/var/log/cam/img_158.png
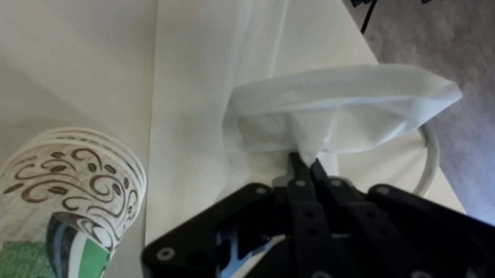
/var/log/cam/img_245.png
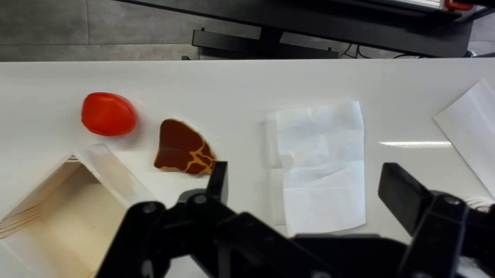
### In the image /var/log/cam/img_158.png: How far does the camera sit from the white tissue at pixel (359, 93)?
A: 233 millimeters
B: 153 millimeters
B

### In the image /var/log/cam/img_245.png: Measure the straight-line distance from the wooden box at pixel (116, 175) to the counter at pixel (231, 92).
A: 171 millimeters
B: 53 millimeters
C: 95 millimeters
A

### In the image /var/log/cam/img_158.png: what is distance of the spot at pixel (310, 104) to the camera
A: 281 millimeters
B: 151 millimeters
B

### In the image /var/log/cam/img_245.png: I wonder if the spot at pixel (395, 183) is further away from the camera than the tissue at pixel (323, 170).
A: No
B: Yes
A

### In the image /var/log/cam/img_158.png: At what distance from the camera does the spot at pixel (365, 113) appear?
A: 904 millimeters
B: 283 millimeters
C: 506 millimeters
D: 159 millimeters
D

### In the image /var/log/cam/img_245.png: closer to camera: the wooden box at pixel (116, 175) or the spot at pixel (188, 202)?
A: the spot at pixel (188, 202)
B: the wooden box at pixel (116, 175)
A

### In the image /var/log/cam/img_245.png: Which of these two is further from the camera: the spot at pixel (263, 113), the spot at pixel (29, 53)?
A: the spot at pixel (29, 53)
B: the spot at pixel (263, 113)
A

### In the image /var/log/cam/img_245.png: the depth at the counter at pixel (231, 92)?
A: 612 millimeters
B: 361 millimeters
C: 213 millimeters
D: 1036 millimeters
B

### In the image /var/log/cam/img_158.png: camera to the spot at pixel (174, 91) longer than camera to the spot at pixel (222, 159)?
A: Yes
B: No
B

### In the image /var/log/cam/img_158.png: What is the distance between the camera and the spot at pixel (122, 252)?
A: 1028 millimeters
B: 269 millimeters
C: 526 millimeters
B

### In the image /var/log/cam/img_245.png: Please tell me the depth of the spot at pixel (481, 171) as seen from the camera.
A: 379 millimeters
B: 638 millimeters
A

